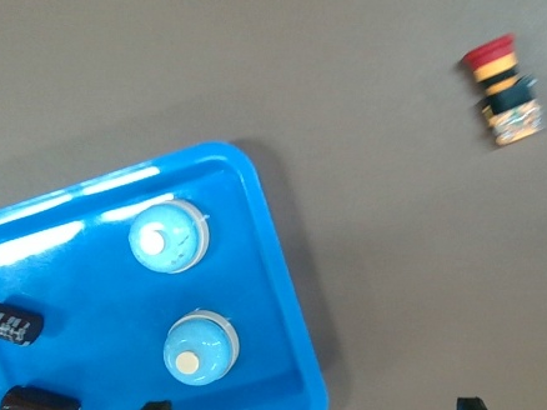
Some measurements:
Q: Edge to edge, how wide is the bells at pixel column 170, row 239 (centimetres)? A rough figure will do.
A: 6 cm
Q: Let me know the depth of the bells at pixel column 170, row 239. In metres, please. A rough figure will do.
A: 0.39 m
